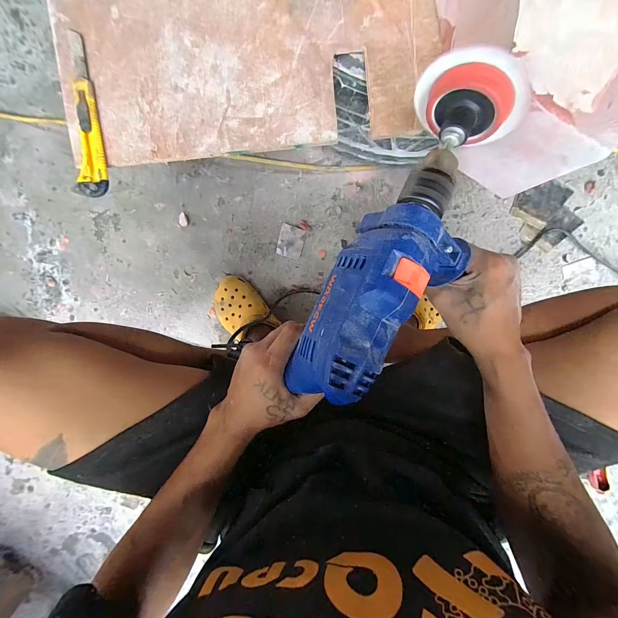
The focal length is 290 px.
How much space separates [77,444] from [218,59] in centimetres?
48.7

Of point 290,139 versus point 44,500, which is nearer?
point 290,139

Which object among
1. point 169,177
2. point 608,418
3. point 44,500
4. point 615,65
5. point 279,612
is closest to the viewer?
point 279,612

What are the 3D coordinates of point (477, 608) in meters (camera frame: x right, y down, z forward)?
(0.106, 0.189, 0.180)

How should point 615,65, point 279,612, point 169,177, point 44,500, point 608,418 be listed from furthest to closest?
point 44,500, point 169,177, point 608,418, point 615,65, point 279,612

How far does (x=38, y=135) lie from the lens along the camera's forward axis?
2.221 ft

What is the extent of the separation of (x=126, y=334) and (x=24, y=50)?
80.4 centimetres

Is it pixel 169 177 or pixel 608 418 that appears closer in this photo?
pixel 608 418

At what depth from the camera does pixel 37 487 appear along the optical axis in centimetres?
75.8

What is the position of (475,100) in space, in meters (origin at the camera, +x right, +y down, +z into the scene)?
(0.143, -0.179, 0.246)

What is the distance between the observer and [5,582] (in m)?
0.75

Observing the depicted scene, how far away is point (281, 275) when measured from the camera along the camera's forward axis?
0.67m

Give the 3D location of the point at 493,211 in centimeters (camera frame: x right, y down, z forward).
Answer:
(41.0, -21.6, 63.5)

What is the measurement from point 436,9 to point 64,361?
0.60 m

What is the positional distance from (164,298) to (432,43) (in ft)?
2.21

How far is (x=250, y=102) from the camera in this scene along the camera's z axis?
0.37 metres

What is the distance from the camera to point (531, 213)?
62.7 centimetres

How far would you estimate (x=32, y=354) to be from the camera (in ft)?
0.97

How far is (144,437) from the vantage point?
0.32m

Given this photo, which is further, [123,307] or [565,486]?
[123,307]

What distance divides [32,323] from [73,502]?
75.0 centimetres

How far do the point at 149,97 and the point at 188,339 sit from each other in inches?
19.00

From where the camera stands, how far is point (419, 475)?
0.34 metres
